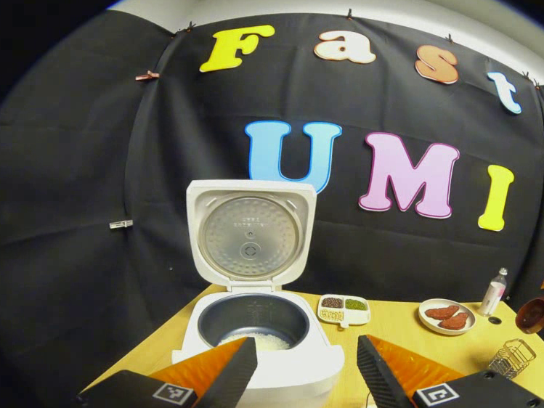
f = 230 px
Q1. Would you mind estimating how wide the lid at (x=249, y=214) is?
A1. I'd say 24cm.

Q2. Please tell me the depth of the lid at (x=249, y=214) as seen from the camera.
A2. Close to 42cm.

